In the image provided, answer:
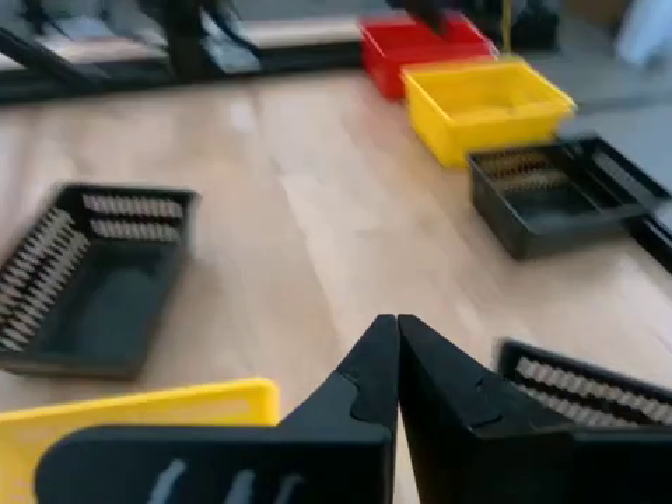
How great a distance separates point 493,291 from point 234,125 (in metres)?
0.341

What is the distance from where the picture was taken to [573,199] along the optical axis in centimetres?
44.5

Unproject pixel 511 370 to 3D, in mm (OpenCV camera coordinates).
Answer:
(107, 72, 272)

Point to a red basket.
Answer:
[419, 45]

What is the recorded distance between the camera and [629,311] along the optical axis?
35.4 cm

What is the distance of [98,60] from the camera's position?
581mm

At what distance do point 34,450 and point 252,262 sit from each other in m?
0.189

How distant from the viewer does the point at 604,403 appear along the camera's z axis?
10.40 inches

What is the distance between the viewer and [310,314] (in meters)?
0.343

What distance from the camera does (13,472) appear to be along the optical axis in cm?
23.6

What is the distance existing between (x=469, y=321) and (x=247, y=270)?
0.593 feet

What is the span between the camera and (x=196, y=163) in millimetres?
469

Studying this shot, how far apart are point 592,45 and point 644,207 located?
125.93 inches

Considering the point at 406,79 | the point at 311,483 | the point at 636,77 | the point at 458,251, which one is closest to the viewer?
the point at 311,483

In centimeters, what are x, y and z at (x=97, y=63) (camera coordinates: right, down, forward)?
(-29.6, -23.4, 56.9)

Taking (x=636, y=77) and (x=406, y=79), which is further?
(x=636, y=77)

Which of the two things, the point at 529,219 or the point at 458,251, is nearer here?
the point at 458,251

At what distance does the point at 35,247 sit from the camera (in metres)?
0.325
